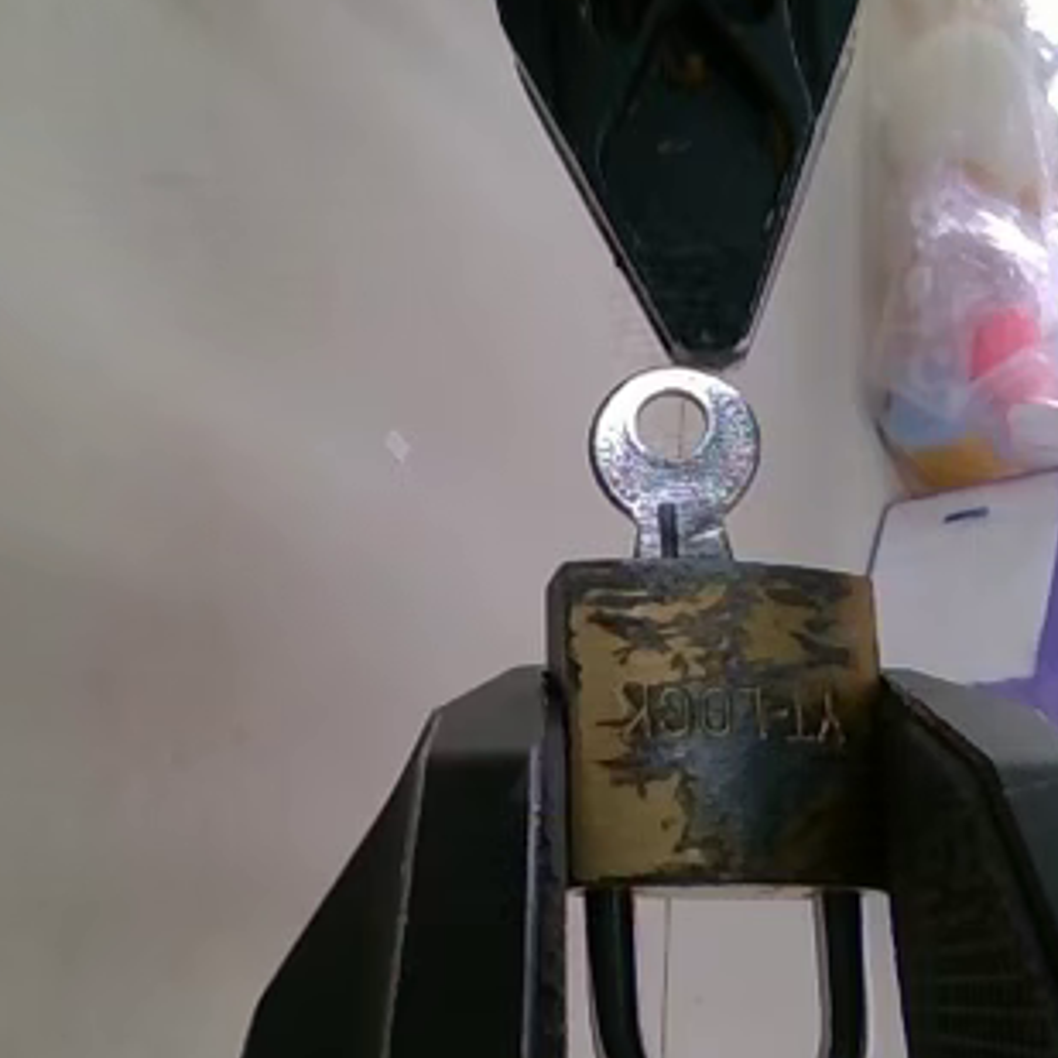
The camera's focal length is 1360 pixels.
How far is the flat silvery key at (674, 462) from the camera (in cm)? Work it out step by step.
True span ≈ 1.4 cm
Edge pixels: (590, 462), (758, 462)
Span in pixels = 758 - 590 = 168 px
Distance = focal length × true span / span in pixels = 1360 × 1.4 / 168 = 11.3 cm
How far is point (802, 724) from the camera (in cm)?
9.4
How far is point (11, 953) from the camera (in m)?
0.16
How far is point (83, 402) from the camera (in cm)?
18.2
